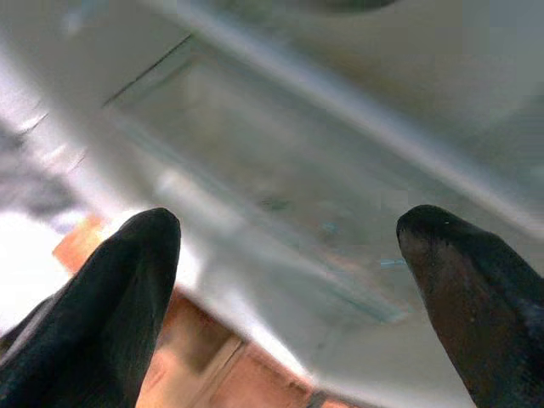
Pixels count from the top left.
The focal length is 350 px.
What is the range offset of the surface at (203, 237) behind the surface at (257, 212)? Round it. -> Approximately 21 centimeters
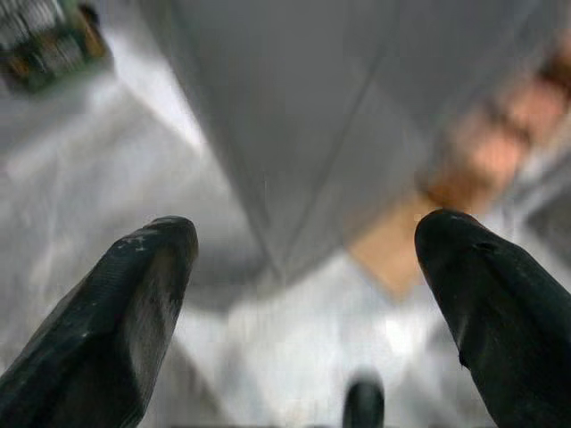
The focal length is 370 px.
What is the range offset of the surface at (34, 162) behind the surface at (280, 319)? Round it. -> Approximately 20 centimeters
